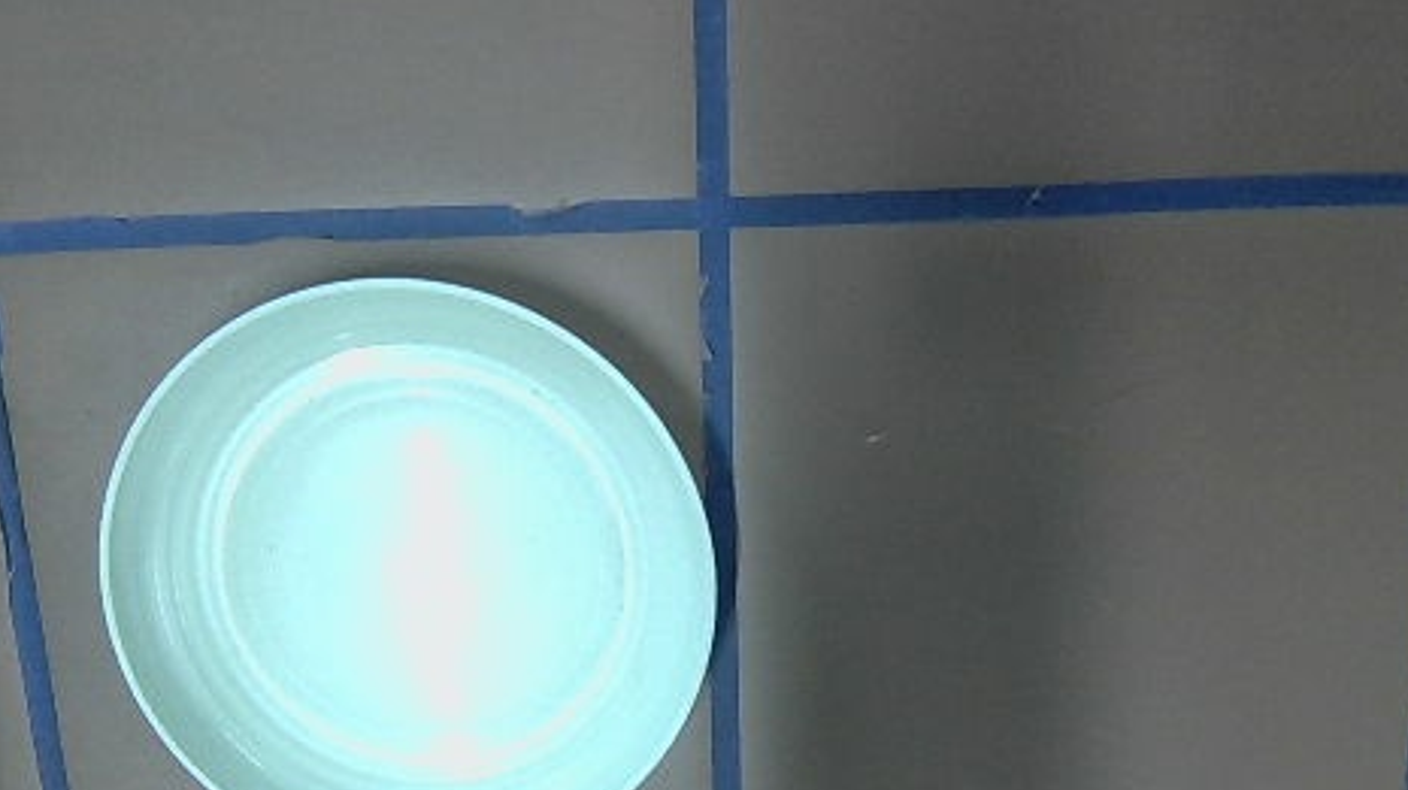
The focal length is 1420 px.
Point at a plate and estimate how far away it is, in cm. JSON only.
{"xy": [407, 549], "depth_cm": 47.2}
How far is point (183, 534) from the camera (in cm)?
46.7
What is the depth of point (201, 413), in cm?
45.2
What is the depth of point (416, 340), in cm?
44.8
